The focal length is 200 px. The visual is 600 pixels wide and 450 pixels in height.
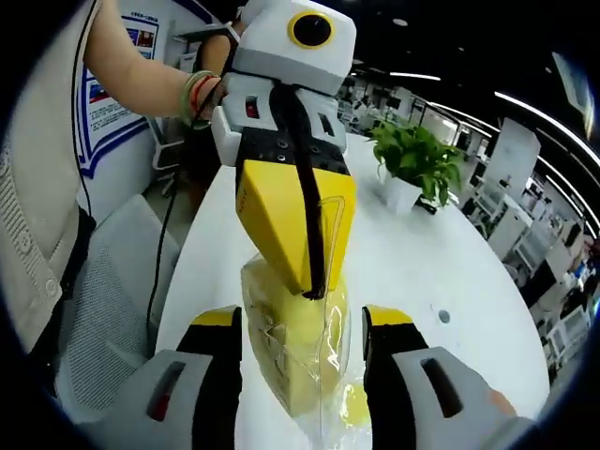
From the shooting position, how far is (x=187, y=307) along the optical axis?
11.71 inches

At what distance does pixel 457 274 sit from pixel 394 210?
32.8 cm

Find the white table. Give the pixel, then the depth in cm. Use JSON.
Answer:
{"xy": [431, 272], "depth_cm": 46.3}

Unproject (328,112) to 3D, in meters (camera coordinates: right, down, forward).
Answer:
(0.018, -0.073, 0.118)

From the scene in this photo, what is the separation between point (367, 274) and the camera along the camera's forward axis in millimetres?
436

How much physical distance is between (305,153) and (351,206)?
33 mm

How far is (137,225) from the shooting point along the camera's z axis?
283mm

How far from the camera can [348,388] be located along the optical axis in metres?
0.23

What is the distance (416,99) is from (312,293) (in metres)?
6.53

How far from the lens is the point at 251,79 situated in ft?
0.34

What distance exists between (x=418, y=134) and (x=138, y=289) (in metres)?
0.81

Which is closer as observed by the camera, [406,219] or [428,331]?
[428,331]

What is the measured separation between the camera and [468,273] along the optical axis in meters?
0.47

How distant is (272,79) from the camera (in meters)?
0.11

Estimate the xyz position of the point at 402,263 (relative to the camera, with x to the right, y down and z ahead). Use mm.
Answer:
(274, 112, 477)

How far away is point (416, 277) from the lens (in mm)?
444

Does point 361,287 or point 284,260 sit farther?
point 361,287

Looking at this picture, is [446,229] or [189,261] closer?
[189,261]
